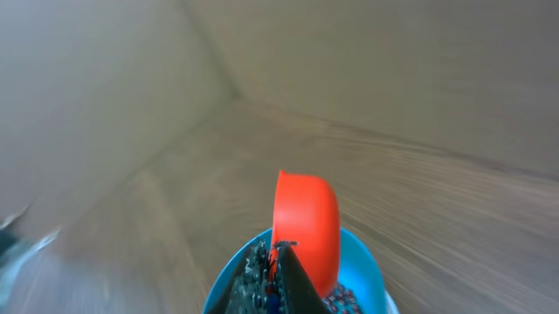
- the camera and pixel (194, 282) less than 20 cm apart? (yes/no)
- No
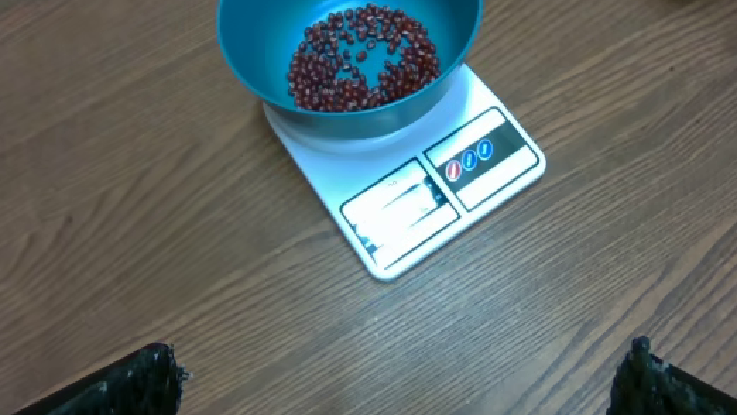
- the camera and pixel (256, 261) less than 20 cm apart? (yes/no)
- No
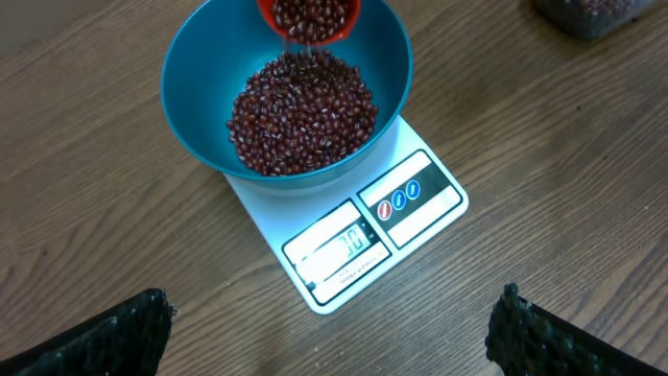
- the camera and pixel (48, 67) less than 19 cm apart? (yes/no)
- No
